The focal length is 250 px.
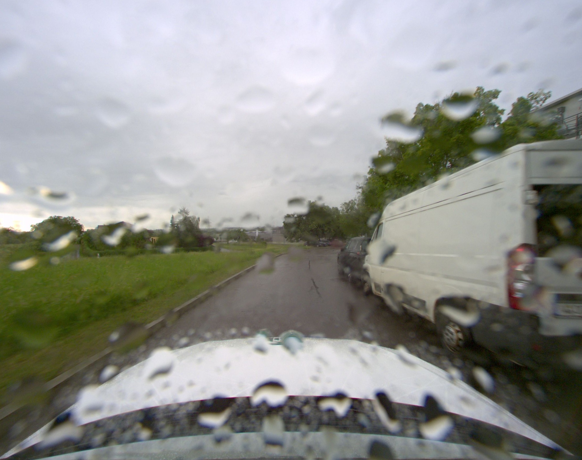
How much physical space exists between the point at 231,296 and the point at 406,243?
4778mm

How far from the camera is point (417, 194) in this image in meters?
4.57

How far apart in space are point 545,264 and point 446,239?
40.3 inches

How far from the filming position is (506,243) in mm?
2566

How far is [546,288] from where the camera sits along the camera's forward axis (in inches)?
99.9

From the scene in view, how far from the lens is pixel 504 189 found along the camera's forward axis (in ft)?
8.79

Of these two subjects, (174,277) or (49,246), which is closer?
(174,277)

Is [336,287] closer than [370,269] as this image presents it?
No

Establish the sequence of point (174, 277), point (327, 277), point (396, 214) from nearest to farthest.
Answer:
1. point (396, 214)
2. point (174, 277)
3. point (327, 277)

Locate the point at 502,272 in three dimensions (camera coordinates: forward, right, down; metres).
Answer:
(2.60, 2.05, 0.42)

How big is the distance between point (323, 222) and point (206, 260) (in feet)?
117

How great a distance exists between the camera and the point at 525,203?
256 cm

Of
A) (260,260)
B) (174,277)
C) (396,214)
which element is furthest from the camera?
(260,260)

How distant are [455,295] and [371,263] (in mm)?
3145

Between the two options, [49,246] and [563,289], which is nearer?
[563,289]

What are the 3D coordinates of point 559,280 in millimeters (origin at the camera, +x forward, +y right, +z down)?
(2529, 2501, 473)

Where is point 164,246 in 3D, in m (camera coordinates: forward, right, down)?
(76.69, -39.50, 5.00)

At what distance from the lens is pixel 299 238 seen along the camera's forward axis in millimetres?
54874

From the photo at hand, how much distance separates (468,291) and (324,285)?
606cm

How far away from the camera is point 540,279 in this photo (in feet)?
8.28

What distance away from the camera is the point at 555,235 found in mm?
2546

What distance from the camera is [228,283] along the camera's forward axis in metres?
9.26

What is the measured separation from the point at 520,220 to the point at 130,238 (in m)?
84.2
